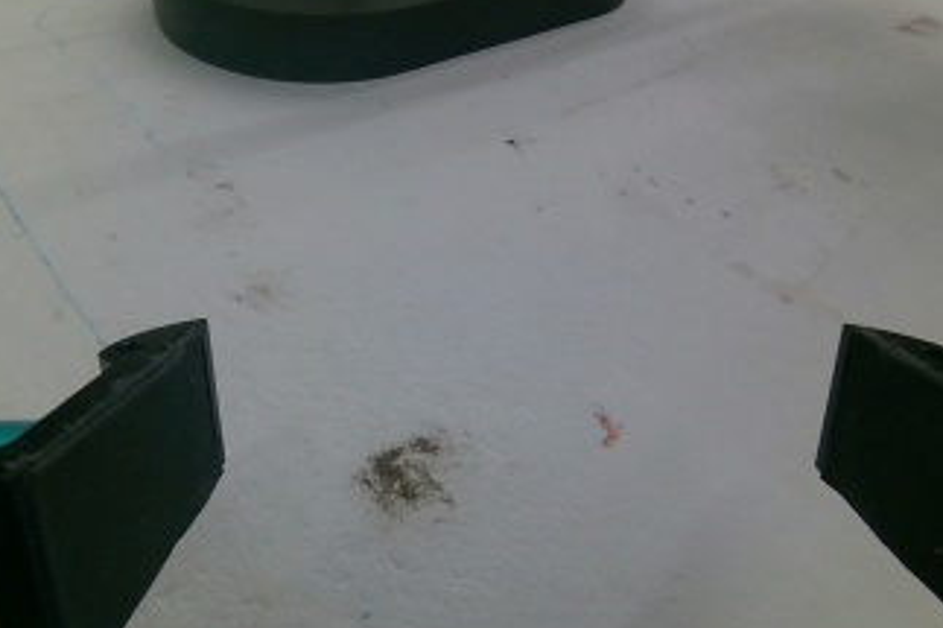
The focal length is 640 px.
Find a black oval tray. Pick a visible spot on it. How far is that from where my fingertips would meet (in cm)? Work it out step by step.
Where the fingertips would meet: pixel (509, 354), depth ≈ 11.4 cm
Black oval tray: pixel (293, 21), depth ≈ 25.8 cm
Forward = object depth - fingertip depth = 25.8 - 11.4 = 14.4 cm
Right of the fingertips ≈ -7.6 cm
Down from the fingertips ≈ -12.7 cm
Total distance = √(forward² + right² + down²) = √(14.4² + (-7.6)² + (-12.7)²) = 20.6 cm
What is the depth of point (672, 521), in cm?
15.6
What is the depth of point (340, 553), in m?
0.141
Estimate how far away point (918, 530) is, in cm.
8.1
